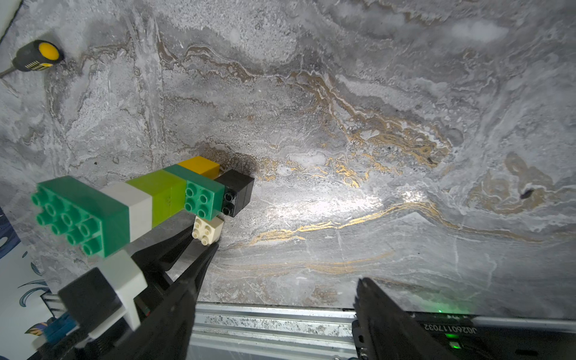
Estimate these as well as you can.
wrist view, fingers at the screwdriver, up or down?
Up, as the camera sees it.
In this picture, the screwdriver is left of the gripper or right?
It's left for the screwdriver.
Ignoring left-right and up-down, how far ahead of the fingers along the tool axis is the white lego brick at (121, 191) in cm?
7.5 cm along the approach axis.
The white lego brick at (121, 191) — left of the gripper or not? True or false?
True.
Find how much the white lego brick at (121, 191) is above or below the end effector axis, per the wrist camera. (Unit: cm)
Looks like 0.5 cm up.
Determine if the end effector, advanced 30 cm along its pointing direction, would still be short of the screwdriver. True or false?
False.
